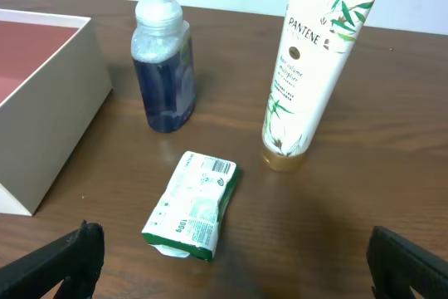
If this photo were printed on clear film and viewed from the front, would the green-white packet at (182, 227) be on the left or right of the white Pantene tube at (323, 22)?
Left
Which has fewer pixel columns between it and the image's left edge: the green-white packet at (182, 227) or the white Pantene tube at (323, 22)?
The green-white packet
